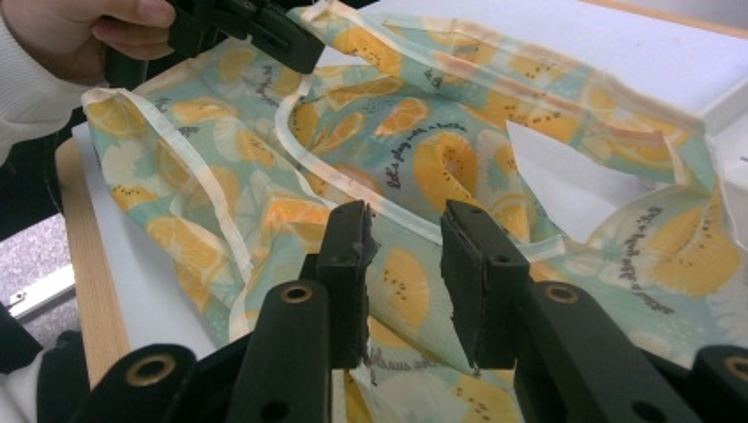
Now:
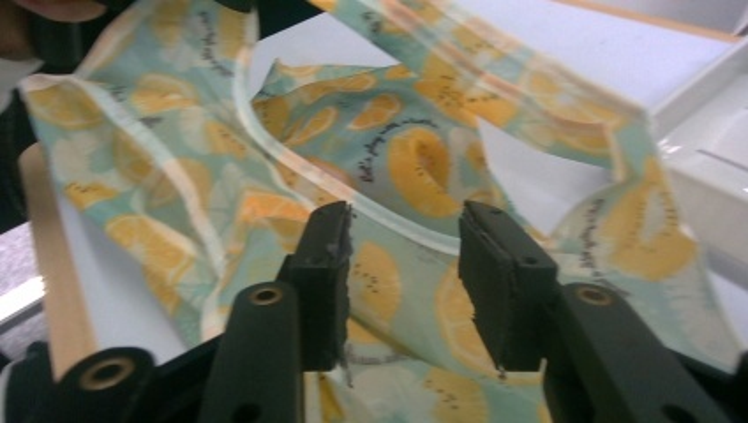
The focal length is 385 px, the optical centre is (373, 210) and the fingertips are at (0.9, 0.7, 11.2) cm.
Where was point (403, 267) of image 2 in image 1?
[431, 273]
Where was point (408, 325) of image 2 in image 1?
[437, 332]
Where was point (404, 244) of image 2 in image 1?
[433, 249]
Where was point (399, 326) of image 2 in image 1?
[428, 334]
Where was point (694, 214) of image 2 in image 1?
[740, 224]
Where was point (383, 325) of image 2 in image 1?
[412, 332]
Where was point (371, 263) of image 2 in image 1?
[400, 269]
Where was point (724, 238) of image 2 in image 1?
out of view
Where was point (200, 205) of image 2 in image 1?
[228, 210]
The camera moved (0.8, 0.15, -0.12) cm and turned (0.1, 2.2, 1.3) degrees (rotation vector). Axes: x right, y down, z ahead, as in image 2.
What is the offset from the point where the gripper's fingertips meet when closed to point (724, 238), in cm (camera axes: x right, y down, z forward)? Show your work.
Match in image 1: out of view, so can't triangulate
Depth ≈ 19.0 cm
Right of the camera ≈ 17.5 cm
Down from the camera ≈ 1.4 cm
Offset = (right, down, depth) - fingertips = (17.5, 1.4, 19.0) - (0.9, 0.7, 11.2) = (16.6, 0.7, 7.8) cm
Between the fingers? no
